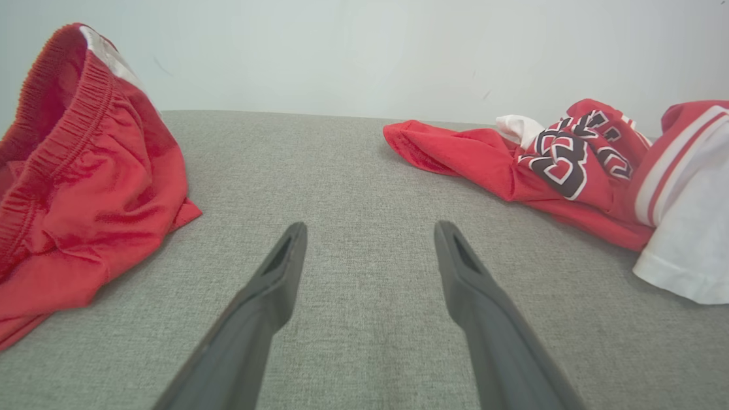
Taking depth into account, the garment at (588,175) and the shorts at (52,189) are 36.8 centimeters apart.
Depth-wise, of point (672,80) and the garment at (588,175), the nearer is the garment at (588,175).
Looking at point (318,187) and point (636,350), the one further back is point (318,187).
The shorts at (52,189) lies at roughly 19.6 centimeters from the camera.
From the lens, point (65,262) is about 18.3 centimeters away.
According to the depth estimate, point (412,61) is 58.7 centimeters from the camera.
